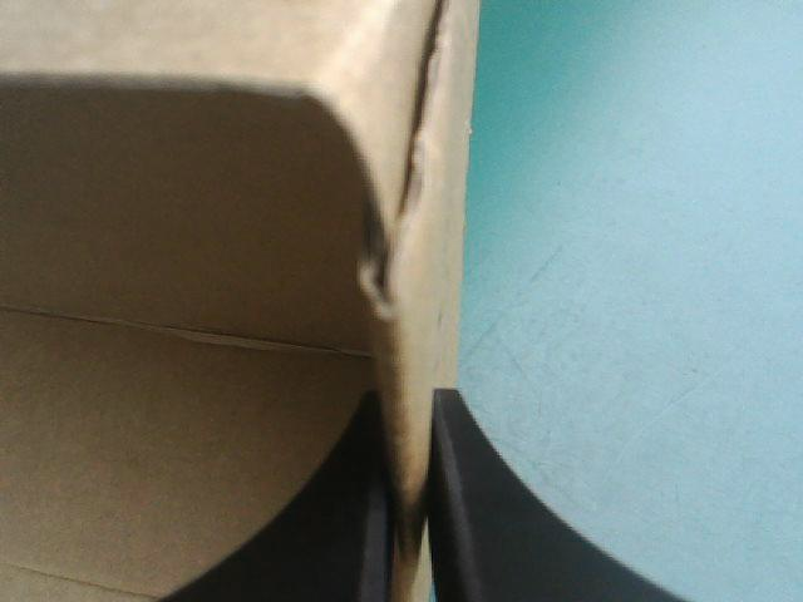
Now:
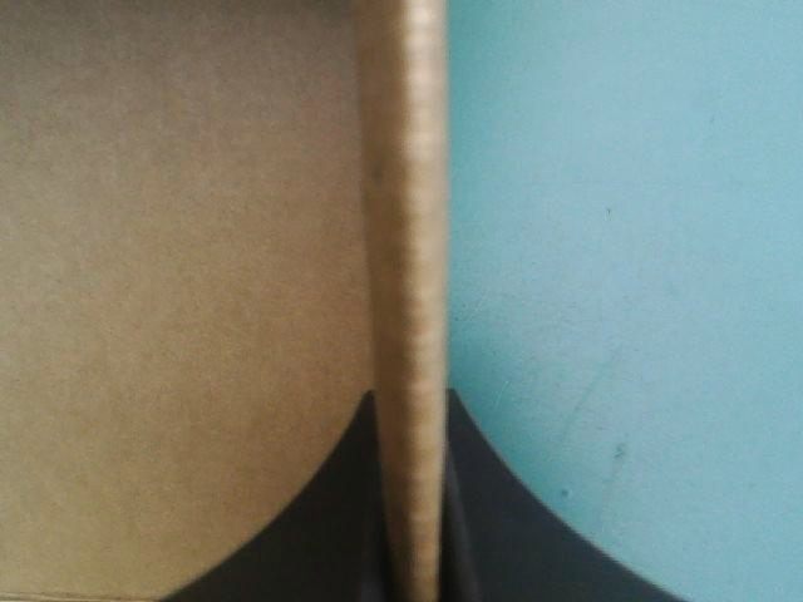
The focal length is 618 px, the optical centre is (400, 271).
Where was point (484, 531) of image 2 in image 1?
on the gripper
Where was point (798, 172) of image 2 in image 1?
out of view
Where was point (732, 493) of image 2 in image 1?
out of view
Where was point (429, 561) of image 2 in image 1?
moved
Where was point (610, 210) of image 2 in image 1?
out of view
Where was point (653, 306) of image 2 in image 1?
out of view
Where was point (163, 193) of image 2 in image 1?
out of view
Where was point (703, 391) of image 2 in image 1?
out of view
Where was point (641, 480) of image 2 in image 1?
out of view
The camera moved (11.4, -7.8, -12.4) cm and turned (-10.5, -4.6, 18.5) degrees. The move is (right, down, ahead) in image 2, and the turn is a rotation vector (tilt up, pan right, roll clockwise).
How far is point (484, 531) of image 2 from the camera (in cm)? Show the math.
In image 1: it moves with the camera, so can't triangulate
Depth by eye: about 7.3 cm
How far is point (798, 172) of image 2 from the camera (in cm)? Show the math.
In image 1: out of view, so can't triangulate
Depth by eye: about 37.8 cm
